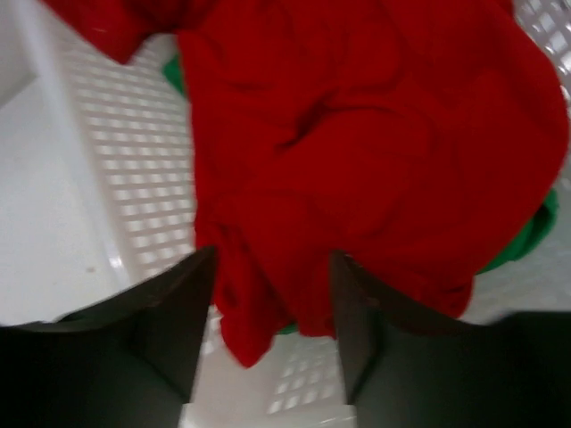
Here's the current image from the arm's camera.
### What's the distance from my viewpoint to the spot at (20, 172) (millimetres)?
385

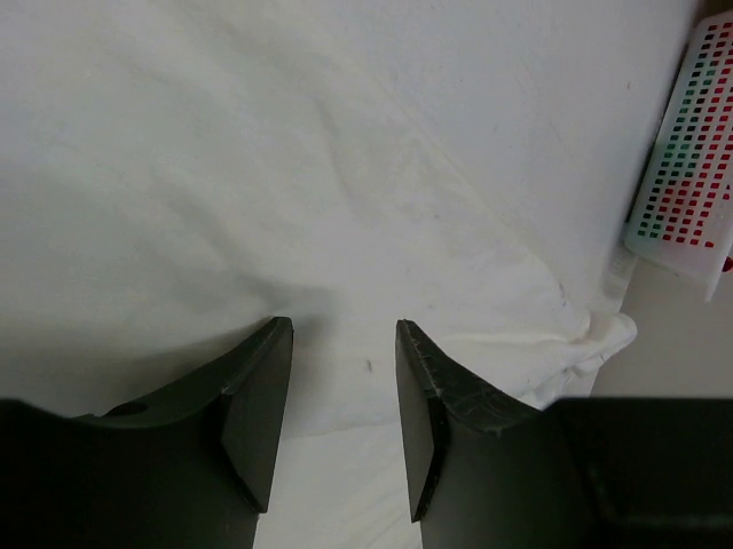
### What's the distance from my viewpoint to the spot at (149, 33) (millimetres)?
96

